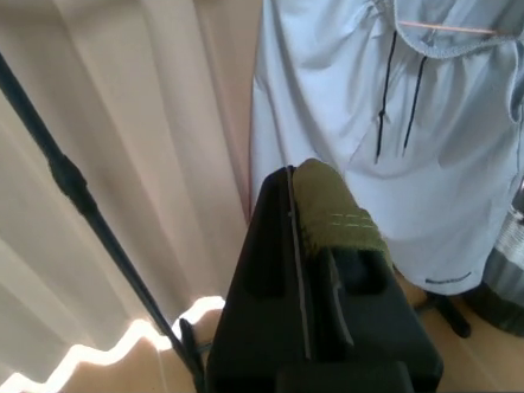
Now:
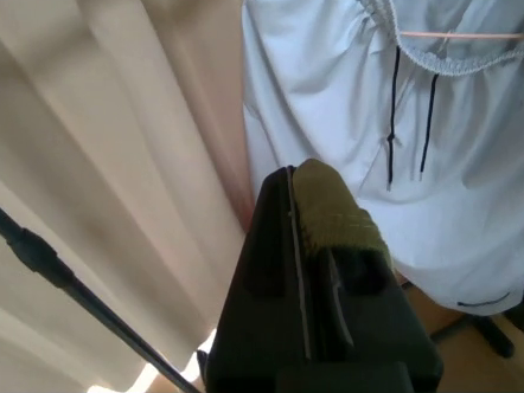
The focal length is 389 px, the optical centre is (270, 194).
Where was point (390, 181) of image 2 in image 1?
[378, 155]
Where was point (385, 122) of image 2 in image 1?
[378, 101]
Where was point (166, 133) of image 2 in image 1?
[182, 96]
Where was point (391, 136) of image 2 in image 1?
[382, 112]
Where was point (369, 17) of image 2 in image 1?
[373, 5]
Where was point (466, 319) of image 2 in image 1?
[432, 299]
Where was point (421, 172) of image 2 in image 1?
[404, 148]
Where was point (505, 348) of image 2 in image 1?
[463, 329]
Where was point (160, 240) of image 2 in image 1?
[162, 201]
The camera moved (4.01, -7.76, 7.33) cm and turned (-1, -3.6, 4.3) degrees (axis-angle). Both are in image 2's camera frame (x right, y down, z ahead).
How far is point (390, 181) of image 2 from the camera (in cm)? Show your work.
Match in image 1: (378, 155)
Lens distortion: small
Without the rotation = (378, 155) rotated by (1, 3.6, -4.3) degrees = (401, 138)
Parallax in y = 138 - 181 = -43 px
Pixels from centre = 138 - 194 = -56 px
Depth = (focal length × move down - pixels from centre × move ahead) / parallax = (389 × (-7.76) - (-56) × 7.33) / (-43) = (-3018.64 - (-410.48)) / (-43) = -2608.16 / (-43) = 60.7 cm
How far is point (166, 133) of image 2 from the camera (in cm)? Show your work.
Match in image 1: (182, 96)
Lens distortion: small
Without the rotation = (182, 96) rotated by (1, 3.6, -4.3) degrees = (200, 96)
Parallax in y = 96 - 133 = -37 px
Pixels from centre = 96 - 194 = -98 px
Depth = (focal length × move down - pixels from centre × move ahead) / parallax = (389 × (-7.76) - (-98) × 7.33) / (-37) = (-3018.64 - (-718.34)) / (-37) = -2300.3 / (-37) = 62.2 cm
